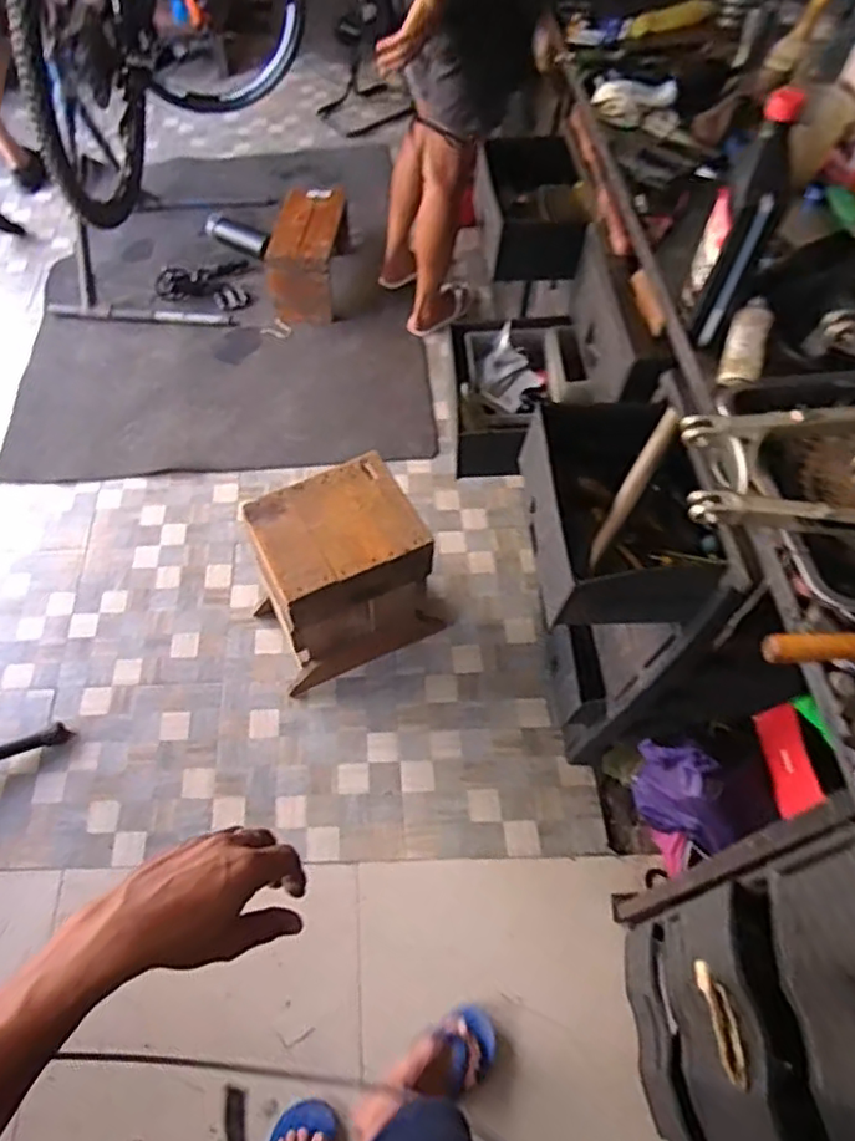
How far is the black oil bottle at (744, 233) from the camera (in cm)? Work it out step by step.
Edge pixels: (803, 93), (688, 332)
Real size ≈ 30.7 cm
Apparent size = sqrt((803 - 688)^2 + (332 - 93)^2) = 265 px
Focal length ≈ 700 px
Distance from the camera = focal length * real size / apparent size = 700 * 30.7 / 265 = 81.1 cm
